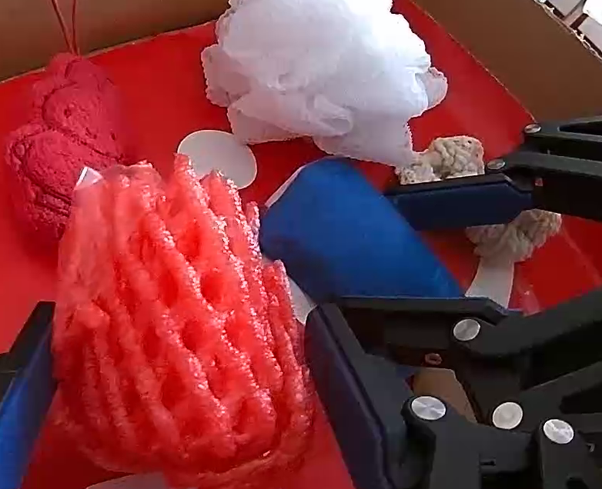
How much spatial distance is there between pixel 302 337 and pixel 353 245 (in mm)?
56

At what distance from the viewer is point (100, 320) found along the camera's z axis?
0.090 m

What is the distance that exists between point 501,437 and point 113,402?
0.075 meters

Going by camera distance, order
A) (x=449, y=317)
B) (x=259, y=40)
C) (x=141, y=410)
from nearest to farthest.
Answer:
1. (x=141, y=410)
2. (x=449, y=317)
3. (x=259, y=40)

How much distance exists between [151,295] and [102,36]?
0.485ft

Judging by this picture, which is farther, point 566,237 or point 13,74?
point 566,237

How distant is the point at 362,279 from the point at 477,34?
0.158 metres

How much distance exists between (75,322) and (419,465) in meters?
0.073

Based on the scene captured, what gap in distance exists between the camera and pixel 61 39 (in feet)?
0.553

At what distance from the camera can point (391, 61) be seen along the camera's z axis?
6.19 inches

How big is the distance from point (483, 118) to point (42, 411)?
0.232 m

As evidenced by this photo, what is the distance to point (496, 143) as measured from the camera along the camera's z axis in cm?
22.6

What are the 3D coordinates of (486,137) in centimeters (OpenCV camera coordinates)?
(9.8, -5.1, 22.9)

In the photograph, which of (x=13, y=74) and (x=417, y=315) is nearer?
(x=417, y=315)

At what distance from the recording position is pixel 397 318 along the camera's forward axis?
0.130 meters

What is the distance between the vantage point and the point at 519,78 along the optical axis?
8.63 inches

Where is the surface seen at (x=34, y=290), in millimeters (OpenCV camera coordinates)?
(-82, 16, 131)

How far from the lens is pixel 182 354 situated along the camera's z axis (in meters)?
0.087

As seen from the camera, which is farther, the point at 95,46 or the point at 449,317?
the point at 95,46

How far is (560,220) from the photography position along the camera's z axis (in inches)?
7.40

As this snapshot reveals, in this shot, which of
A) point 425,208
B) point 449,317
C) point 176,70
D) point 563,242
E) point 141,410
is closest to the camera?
point 141,410

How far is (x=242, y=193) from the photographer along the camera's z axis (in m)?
0.175

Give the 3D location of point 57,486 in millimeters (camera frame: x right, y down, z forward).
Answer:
(-62, 70, 108)
